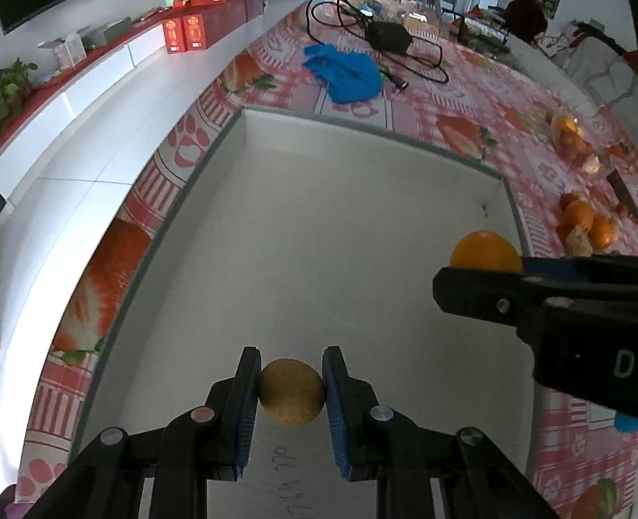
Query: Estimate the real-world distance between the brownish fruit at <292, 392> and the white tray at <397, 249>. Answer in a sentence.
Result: The actual distance between the brownish fruit at <292, 392> and the white tray at <397, 249> is close to 11.7cm.
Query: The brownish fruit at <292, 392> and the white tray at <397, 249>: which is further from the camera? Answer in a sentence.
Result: From the camera's viewpoint, the farther of the brownish fruit at <292, 392> and the white tray at <397, 249> is the white tray.
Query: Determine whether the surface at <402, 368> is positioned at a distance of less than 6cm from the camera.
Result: no
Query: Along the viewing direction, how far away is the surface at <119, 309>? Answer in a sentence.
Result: Along the camera's viewing axis, the surface at <119, 309> is 11.2cm out.
